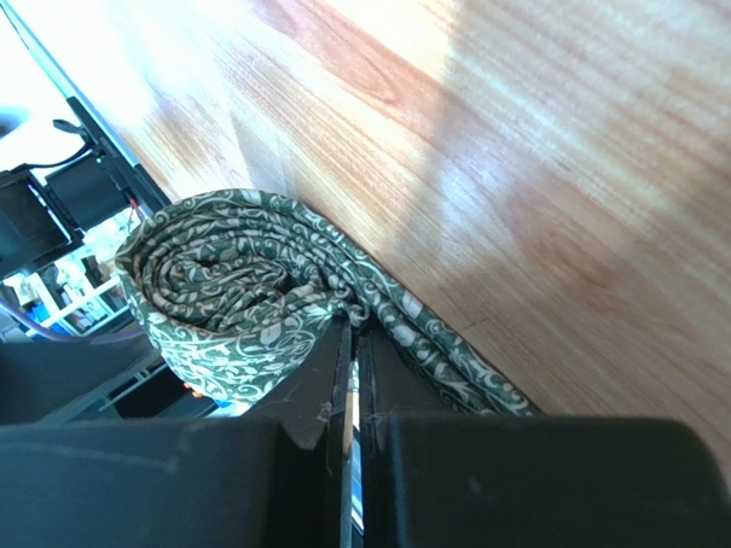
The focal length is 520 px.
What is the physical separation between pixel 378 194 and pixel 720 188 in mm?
66

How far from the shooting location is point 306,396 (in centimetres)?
8.8

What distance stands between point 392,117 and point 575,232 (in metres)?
0.036

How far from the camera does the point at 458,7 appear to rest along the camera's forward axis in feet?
0.198

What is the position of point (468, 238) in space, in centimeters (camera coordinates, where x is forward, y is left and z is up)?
(8.9, -1.7, 0.6)

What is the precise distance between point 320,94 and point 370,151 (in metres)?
0.016

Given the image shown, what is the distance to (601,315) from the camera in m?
0.073

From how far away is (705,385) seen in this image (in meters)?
0.065

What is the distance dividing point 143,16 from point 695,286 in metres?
0.177

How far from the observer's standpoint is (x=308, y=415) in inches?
3.12

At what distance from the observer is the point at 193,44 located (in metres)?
0.142

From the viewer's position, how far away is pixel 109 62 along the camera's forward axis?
0.876 feet

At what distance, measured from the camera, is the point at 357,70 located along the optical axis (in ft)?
0.280

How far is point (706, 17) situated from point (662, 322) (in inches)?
1.44

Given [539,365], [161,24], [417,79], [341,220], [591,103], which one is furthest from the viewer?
[161,24]

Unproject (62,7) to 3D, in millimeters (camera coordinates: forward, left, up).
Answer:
(288, 171, 150)

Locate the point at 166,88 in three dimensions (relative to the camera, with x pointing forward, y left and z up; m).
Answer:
(0.198, 0.077, 0.072)

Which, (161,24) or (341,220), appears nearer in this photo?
(341,220)

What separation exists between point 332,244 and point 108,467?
4.15 inches

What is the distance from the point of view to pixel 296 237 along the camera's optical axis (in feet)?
0.467

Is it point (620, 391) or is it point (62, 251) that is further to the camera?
point (62, 251)

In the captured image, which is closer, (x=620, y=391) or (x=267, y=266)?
(x=620, y=391)

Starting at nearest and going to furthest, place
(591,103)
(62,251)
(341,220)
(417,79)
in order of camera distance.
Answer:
(591,103) → (417,79) → (341,220) → (62,251)
